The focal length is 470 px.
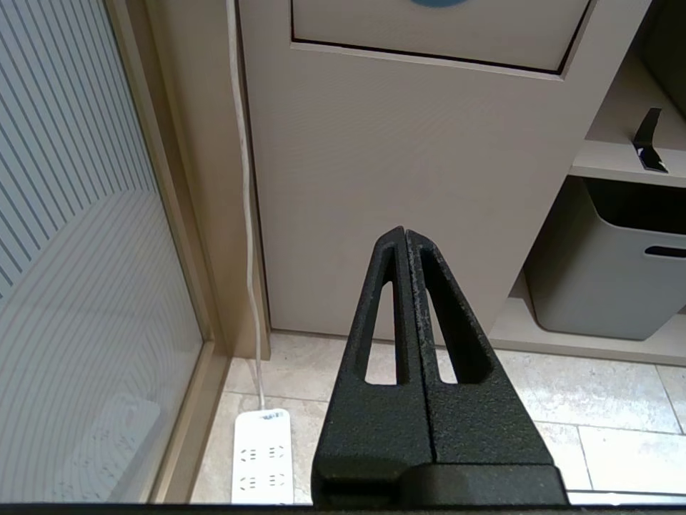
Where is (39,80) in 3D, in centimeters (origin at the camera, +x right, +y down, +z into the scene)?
(-20.2, -11.8, 32.0)

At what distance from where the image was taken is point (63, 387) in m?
0.391

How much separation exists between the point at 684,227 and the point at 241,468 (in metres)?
0.876

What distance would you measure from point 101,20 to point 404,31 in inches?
10.97

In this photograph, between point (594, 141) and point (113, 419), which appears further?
point (594, 141)

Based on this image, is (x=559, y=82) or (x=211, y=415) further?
(x=211, y=415)

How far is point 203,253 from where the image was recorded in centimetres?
66.0

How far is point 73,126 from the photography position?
362 millimetres

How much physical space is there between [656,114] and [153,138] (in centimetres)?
62.2

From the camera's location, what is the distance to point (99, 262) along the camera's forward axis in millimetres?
422

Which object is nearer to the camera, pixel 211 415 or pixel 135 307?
pixel 135 307

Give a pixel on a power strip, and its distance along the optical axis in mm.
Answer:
[263,458], 727 mm

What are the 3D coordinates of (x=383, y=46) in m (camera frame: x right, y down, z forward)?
(0.043, -0.223, 0.493)

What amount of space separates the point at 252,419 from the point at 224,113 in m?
0.494

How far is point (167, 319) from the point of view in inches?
23.49

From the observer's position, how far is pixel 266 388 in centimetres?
83.8

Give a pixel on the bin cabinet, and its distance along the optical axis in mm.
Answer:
[406,157], 580 mm

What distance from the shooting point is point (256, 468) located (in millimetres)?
717

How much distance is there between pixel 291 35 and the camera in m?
0.487
